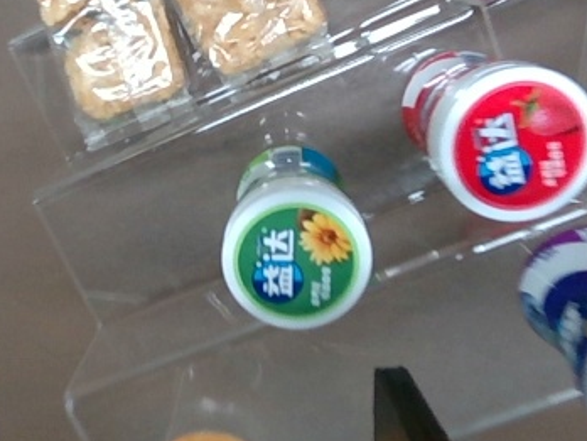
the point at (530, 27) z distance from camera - 38.3 cm
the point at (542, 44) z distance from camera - 38.6 cm
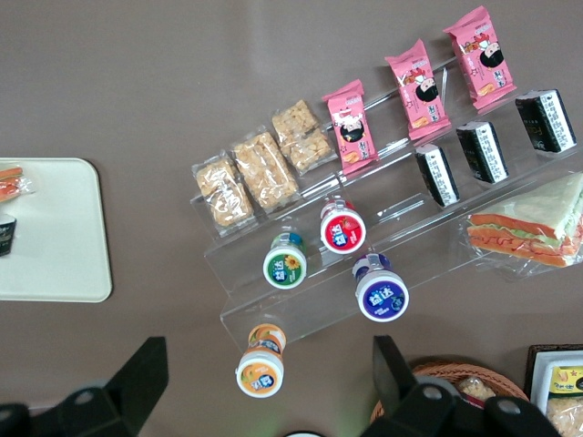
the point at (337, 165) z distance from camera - 57.5 cm
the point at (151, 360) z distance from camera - 12.4 cm
